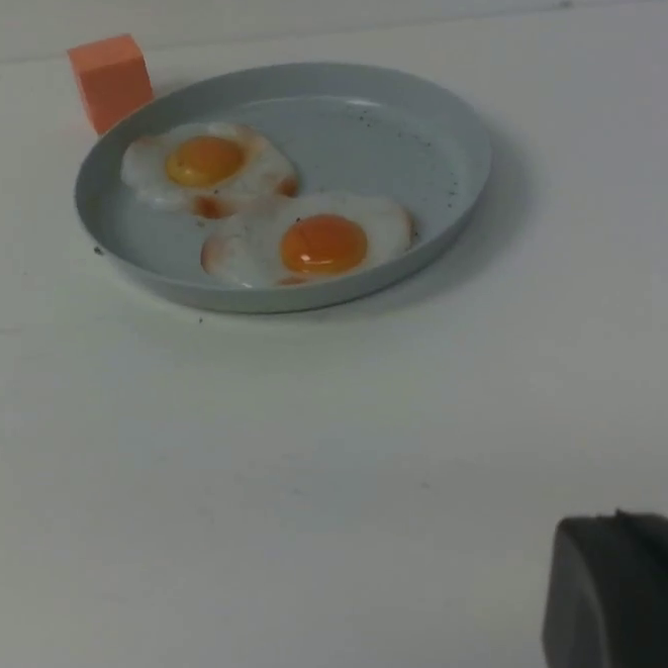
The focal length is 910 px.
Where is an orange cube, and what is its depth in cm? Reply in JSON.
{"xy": [107, 61], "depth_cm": 47.2}
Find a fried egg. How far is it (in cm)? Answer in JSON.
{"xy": [202, 169], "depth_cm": 43.2}
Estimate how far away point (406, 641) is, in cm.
26.0
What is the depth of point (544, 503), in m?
0.287
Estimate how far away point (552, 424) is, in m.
0.310
